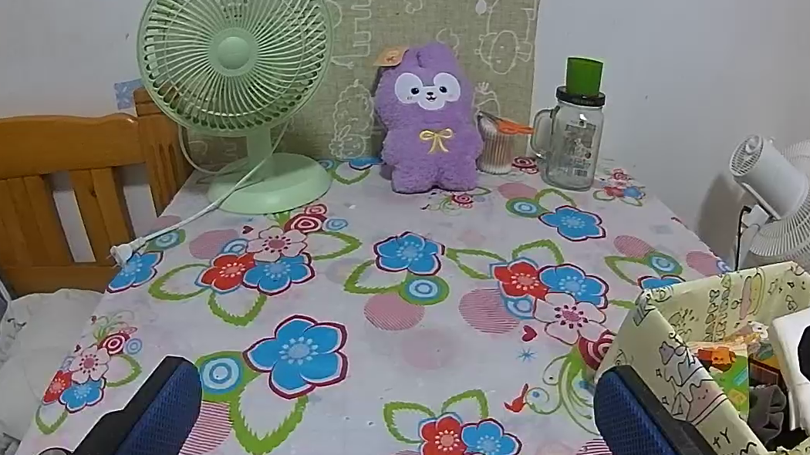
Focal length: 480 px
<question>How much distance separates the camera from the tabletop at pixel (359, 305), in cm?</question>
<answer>43.4 cm.</answer>
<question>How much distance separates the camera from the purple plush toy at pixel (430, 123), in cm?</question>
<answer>62.7 cm.</answer>
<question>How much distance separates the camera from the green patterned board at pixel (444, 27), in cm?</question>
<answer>68.3 cm.</answer>
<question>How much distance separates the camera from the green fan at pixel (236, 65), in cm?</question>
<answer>46.0 cm.</answer>
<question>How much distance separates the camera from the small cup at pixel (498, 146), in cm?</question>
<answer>69.2 cm.</answer>
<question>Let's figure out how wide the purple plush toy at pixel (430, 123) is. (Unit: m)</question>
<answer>0.134 m.</answer>
